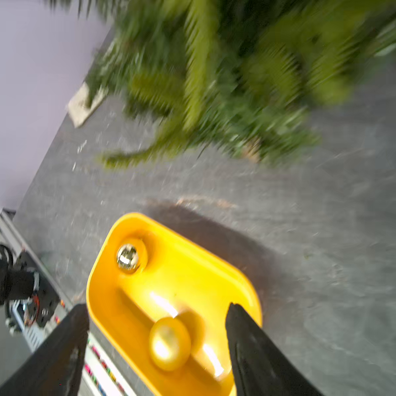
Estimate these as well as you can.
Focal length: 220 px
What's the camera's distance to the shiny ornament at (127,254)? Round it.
0.34 meters

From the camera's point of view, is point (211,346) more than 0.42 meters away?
no

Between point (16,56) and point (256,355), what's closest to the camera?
point (256,355)

